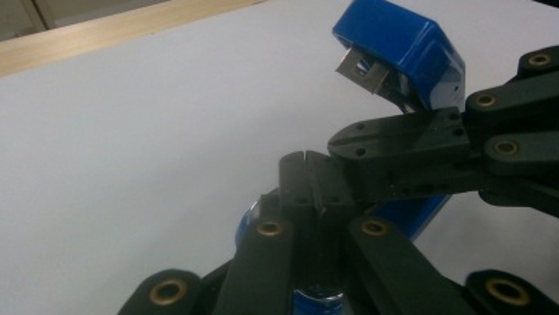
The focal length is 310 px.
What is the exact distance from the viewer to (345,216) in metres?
0.065

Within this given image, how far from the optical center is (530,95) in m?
0.090

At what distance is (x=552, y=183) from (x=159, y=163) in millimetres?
162

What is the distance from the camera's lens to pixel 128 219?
0.145 m

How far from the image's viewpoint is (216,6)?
353 millimetres

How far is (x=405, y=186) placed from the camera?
3.76 inches

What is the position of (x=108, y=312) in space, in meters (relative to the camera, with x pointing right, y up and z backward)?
(-0.066, -0.060, -0.118)

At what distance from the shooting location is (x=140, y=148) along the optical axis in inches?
6.91

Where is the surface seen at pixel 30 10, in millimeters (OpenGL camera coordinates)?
(-861, 510, -1064)

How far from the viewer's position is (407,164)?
0.307 feet

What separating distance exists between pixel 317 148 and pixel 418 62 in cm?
10.1

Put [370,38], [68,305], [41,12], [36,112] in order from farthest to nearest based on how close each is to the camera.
[41,12], [36,112], [68,305], [370,38]

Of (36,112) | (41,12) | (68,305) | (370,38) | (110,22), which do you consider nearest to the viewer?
(370,38)

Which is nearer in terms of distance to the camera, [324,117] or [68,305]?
[68,305]

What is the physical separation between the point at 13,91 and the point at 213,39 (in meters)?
0.146

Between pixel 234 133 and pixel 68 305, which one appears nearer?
pixel 68 305

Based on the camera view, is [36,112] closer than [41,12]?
Yes

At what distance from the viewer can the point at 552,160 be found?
0.077 metres

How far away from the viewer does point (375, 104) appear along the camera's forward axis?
0.219 meters

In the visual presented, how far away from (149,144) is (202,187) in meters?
0.046

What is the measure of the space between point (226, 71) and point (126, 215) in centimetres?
13.1

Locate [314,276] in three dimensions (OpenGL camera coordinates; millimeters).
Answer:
(8, -27, -69)

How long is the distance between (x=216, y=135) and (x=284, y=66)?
91mm
